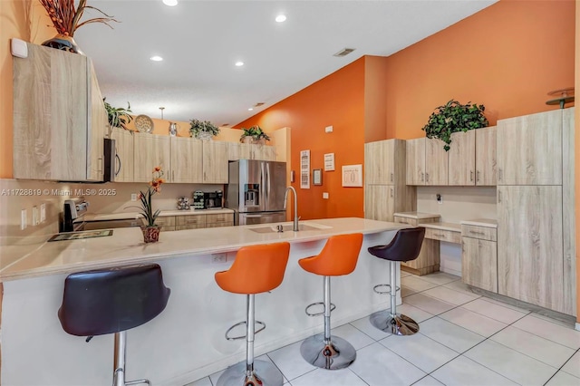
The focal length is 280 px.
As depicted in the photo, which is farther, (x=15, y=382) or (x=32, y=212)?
(x=32, y=212)

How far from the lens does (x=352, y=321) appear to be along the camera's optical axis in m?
2.80

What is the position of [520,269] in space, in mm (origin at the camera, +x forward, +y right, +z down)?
(3002, 2502, 831)

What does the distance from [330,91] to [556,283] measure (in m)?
4.37

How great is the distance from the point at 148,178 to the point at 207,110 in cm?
337

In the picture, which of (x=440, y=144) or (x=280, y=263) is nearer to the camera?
(x=280, y=263)

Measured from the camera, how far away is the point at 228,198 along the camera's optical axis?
5.39 m

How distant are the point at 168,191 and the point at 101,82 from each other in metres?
2.43

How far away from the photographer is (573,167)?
8.61 ft

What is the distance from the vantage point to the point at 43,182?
2.24 metres

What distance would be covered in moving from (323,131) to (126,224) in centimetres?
391

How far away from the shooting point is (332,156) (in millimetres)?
5457

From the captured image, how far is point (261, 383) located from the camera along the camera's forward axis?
1.89m

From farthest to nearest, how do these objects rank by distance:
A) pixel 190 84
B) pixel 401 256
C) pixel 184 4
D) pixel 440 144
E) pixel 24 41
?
pixel 190 84, pixel 440 144, pixel 184 4, pixel 401 256, pixel 24 41

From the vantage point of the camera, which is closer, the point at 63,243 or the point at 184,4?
the point at 63,243

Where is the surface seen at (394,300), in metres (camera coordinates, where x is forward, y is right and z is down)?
(2.71, 1.03, 1.05)

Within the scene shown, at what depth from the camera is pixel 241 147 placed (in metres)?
5.52

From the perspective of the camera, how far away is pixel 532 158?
114 inches

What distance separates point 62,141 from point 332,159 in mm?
4359

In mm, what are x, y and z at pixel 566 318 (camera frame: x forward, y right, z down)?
(2717, 2718, 1232)

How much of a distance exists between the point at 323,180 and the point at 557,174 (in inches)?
140

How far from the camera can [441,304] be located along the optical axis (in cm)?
315

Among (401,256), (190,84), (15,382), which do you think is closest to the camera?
(15,382)
